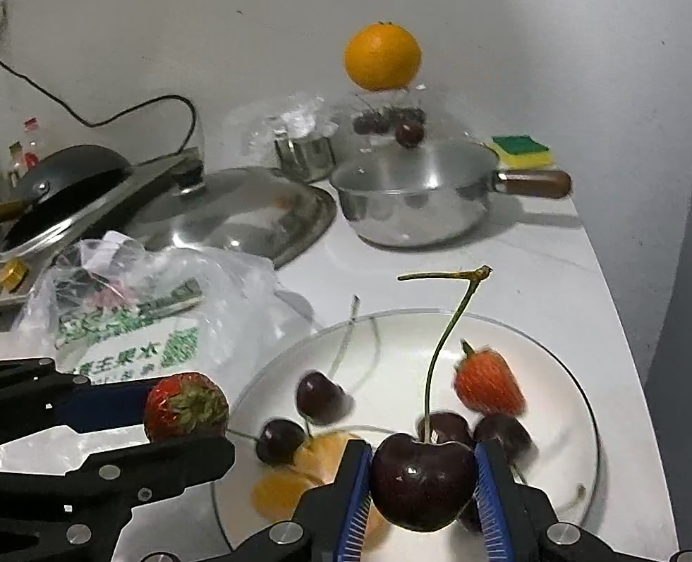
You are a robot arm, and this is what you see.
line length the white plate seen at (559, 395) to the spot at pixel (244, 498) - 16.7 cm
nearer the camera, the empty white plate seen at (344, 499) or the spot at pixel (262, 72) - can't see any empty white plate
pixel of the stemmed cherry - (423, 481)
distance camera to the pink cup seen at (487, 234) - not visible
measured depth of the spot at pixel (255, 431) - 22.7 cm
